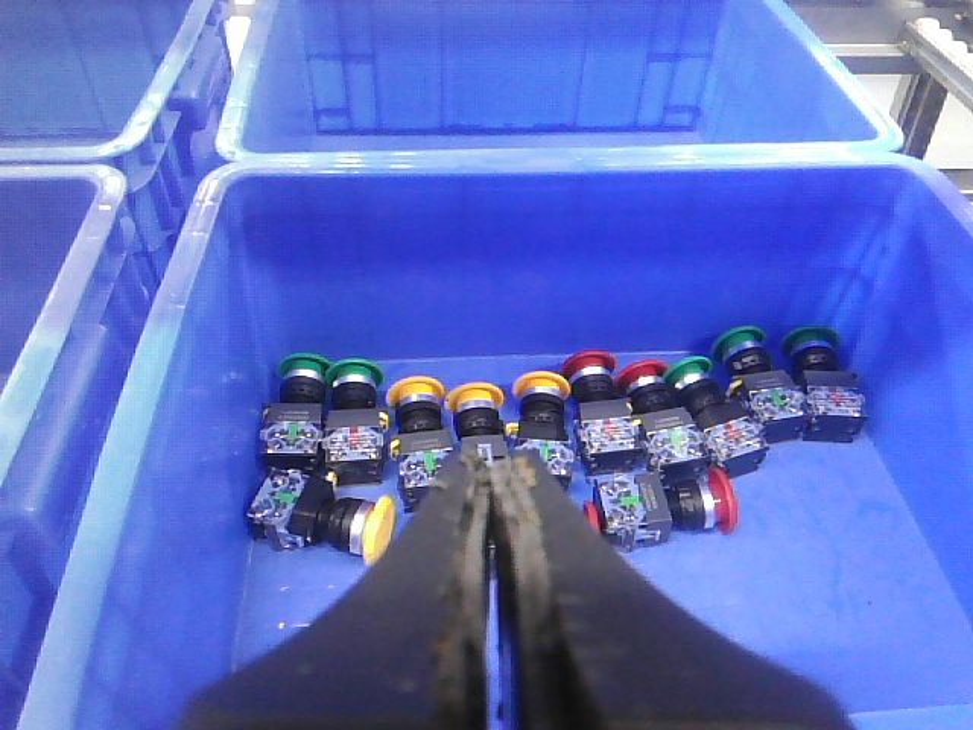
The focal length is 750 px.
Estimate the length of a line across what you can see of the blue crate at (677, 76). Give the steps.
Physical size ~ 42.3 cm
Edge pixels: (234, 80), (853, 80)
Apparent size = 853 - 234 = 619 px
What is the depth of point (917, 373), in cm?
45.3
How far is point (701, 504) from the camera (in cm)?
43.1
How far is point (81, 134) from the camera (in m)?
0.692
